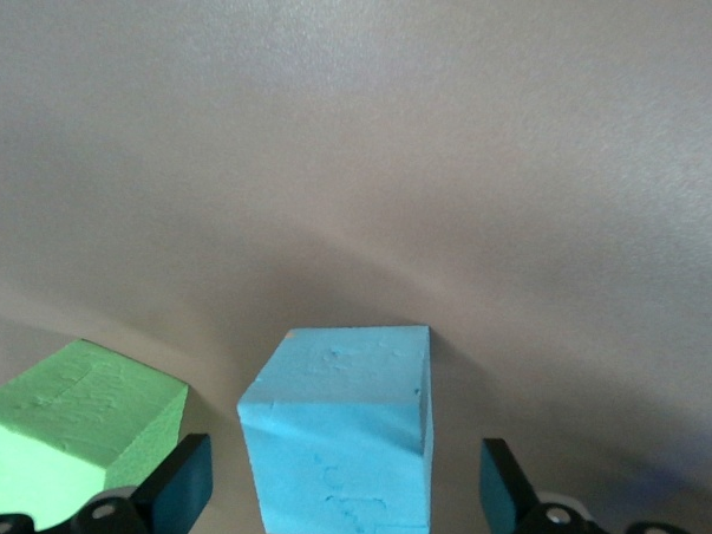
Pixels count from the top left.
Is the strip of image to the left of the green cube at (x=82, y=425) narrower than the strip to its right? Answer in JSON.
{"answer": "yes"}
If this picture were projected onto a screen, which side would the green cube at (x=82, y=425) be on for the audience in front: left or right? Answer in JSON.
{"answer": "left"}
